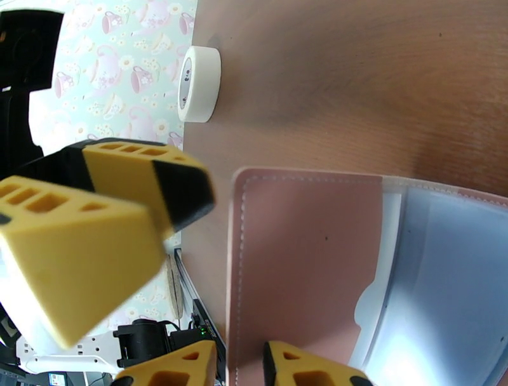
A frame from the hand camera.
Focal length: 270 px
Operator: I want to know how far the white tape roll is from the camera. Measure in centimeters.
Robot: 30.6 centimetres
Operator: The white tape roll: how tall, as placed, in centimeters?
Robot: 3.6 centimetres
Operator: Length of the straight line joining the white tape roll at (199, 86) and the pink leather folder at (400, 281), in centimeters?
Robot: 30.6 centimetres
